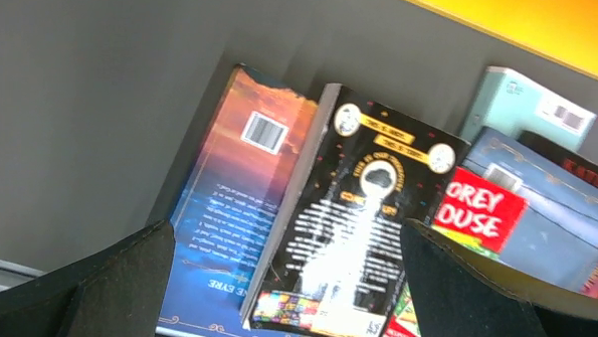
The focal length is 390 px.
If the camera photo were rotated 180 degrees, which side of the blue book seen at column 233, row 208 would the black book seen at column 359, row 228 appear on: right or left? left
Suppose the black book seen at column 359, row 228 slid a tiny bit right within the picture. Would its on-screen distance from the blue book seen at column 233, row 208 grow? yes
